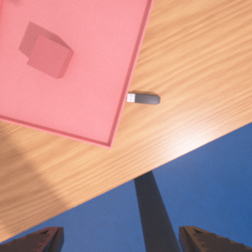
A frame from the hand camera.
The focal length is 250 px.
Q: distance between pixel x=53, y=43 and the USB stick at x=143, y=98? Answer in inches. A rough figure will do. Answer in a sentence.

The USB stick at x=143, y=98 lies at a distance from pixel x=53, y=43 of about 6 in.

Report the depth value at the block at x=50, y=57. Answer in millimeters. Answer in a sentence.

The range from the camera to the block at x=50, y=57 is 322 mm.

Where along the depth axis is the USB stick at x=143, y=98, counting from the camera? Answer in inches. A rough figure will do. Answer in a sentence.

From where the picture was taken, the USB stick at x=143, y=98 is about 15 in away.

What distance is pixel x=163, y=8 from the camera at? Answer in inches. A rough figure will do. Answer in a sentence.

Measured from the camera, pixel x=163, y=8 is 14 in away.

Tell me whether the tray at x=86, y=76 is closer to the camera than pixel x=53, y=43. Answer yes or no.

no

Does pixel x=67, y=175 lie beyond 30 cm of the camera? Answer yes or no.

yes

